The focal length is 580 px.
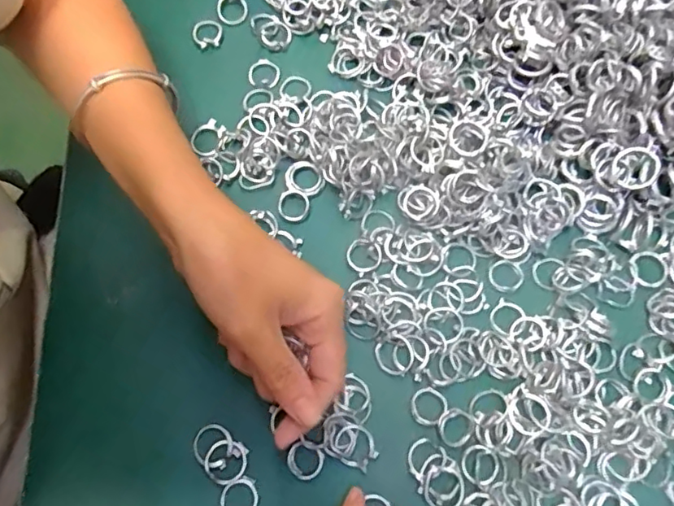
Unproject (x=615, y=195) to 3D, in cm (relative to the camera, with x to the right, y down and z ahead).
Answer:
(16.8, -3.5, 36.4)

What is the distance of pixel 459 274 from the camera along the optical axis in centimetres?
35.3

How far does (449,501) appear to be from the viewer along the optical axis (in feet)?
1.01

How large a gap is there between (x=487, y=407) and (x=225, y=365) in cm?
14.8

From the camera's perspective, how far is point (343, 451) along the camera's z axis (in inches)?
12.35

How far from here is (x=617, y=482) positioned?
317 mm

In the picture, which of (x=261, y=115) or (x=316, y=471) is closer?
(x=316, y=471)

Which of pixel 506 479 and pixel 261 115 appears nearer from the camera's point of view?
pixel 506 479

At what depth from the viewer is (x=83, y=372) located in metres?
0.31

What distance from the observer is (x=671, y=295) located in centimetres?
35.3

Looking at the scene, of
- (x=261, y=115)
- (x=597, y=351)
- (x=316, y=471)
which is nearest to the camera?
(x=316, y=471)

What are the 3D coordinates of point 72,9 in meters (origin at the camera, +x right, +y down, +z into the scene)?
(-0.145, -0.134, 0.305)

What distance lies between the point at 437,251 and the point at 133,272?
0.18 metres

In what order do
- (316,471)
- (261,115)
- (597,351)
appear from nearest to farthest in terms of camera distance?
(316,471)
(597,351)
(261,115)

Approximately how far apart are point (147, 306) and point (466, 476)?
19.7cm

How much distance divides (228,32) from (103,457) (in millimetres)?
293

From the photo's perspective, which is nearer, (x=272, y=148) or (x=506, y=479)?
(x=506, y=479)

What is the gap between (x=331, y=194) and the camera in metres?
0.37

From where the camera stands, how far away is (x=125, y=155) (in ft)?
0.93

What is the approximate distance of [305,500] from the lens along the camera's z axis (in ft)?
1.00

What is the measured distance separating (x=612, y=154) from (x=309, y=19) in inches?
8.65

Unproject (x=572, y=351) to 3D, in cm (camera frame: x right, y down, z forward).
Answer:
(13.2, 5.6, 33.8)

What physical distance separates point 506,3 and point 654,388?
25.9cm
